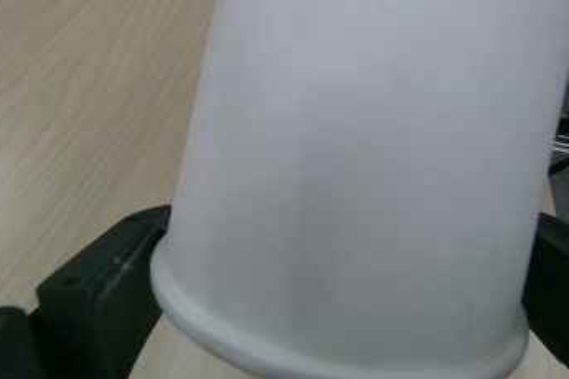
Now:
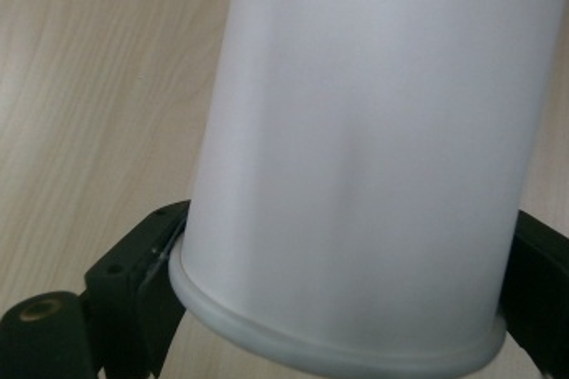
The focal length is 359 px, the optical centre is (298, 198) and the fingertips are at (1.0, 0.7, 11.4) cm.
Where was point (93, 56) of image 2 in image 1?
[89, 155]
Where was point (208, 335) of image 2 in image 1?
out of view
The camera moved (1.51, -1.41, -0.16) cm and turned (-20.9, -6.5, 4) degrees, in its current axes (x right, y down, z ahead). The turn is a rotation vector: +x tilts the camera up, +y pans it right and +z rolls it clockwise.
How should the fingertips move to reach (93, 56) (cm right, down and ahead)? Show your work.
In image 1: (89, 155)
Lens distortion: small
With the camera's turn undone = (89, 155) rotated by (20.9, 6.5, -4) degrees = (114, 32)
Parallax in y = 32 - 56 = -24 px
Pixels from centre = 32 - 198 = -166 px
Depth = (focal length * move down - pixels from centre * move ahead) / parallax = (359 * (-1.41) - (-166) * (-0.16)) / (-24) = (-506.19 - 26.56) / (-24) = -532.75 / (-24) = 22.2 cm
Right of the camera: about -12.9 cm
Down from the camera: about -8.8 cm
From the fingertips = (right, down, depth) - fingertips = (-12.9, -8.8, 22.2) - (1.0, 0.7, 11.4) = (-13.9, -9.5, 10.8) cm
Is that point where the fingertips would close? no
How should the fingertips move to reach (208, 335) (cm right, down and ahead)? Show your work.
In image 1: out of view, so can't triangulate
Depth by eye: about 18.9 cm
Right of the camera = (x - centre x) * depth / focal length = (208 - 298) * 18.9 / 359 = -4.7 cm
Down from the camera = (y - centre y) * depth / focal length = (335 - 198) * 18.9 / 359 = 7.2 cm
From the fingertips = (right, down, depth) - fingertips = (-4.7, 7.2, 18.9) - (1.0, 0.7, 11.4) = (-5.7, 6.5, 7.5) cm
Is that point where the fingertips would close? no
